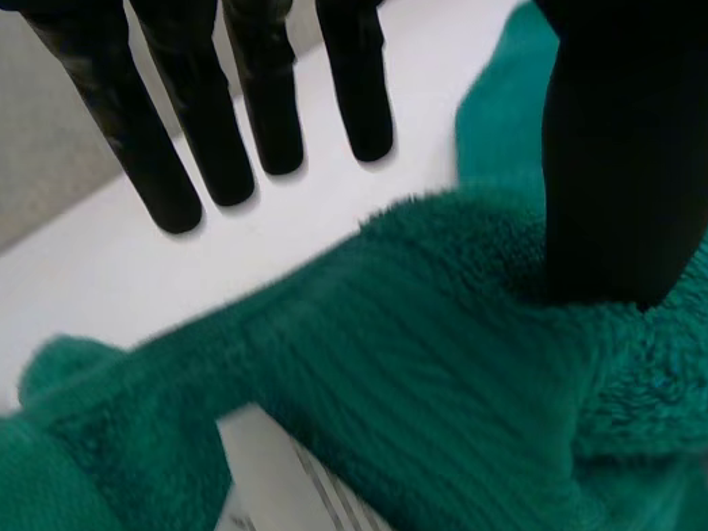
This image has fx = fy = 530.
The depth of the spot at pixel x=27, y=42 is 51 cm.
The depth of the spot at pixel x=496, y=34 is 45 cm.
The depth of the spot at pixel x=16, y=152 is 52 cm.
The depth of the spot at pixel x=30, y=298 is 41 cm.
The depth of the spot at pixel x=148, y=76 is 58 cm.
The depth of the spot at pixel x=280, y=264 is 30 cm.
